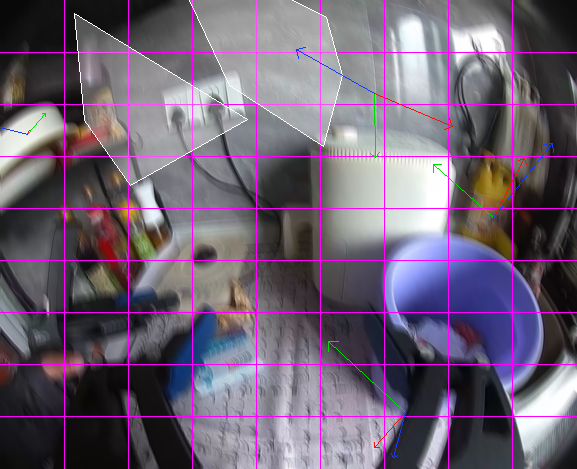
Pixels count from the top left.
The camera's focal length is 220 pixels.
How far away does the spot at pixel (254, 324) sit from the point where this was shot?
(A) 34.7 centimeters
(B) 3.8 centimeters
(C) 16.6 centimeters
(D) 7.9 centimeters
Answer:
A
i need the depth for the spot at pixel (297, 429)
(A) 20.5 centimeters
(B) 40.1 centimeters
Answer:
A
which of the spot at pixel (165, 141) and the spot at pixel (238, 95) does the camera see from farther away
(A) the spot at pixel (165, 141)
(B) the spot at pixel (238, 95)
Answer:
A
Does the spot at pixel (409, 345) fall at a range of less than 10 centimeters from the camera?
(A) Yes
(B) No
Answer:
A
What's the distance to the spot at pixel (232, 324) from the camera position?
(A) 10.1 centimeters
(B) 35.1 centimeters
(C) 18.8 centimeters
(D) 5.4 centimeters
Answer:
B
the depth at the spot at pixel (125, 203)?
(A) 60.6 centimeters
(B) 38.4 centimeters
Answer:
B
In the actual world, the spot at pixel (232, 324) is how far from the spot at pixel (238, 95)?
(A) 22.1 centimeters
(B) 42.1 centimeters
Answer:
B
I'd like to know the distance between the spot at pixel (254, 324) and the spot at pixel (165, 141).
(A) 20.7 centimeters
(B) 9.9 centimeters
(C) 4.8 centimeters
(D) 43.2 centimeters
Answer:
D
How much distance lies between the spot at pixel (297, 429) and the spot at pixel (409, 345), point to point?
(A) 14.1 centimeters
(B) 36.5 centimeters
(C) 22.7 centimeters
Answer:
C
